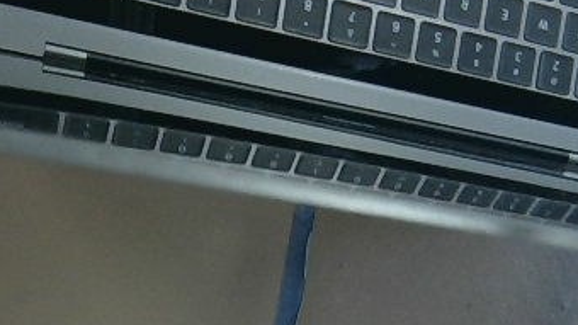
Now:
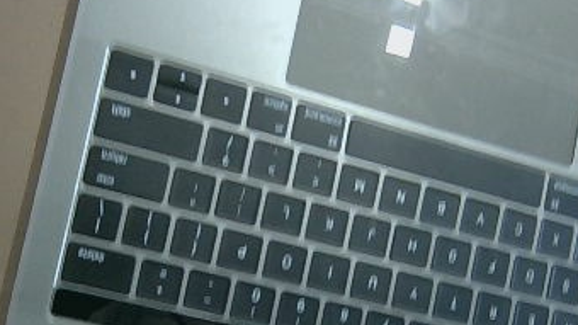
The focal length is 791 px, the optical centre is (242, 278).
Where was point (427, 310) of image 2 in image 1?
[396, 0]
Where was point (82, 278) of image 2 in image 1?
out of view
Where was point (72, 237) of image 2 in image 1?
out of view
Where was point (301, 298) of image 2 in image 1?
out of view
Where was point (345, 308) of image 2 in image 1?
out of view
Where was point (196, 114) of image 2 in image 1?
out of view
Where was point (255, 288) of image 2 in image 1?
out of view
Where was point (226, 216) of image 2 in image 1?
out of view
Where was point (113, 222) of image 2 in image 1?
out of view
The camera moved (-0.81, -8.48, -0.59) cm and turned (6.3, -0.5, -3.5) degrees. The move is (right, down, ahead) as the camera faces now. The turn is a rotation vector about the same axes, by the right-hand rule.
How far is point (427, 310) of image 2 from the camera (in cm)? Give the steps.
In image 1: (396, 0)
Lens distortion: small
Corrected for the turn = (396, 0) rotated by (-6.3, 0.5, 3.5) degrees = (412, 104)
Shift in y = 104 - 310 = -206 px
Pixels from centre = 104 - 278 = -174 px
Depth = (focal length * move down - pixels from centre * move ahead) / shift = (791 * (-8.48) - (-174) * (-0.59)) / (-206) = (-6707.68 - 102.66) / (-206) = -6810.34 / (-206) = 33.1 cm
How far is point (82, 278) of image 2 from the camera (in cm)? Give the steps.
In image 1: out of view, so can't triangulate
Depth ~ 29.7 cm
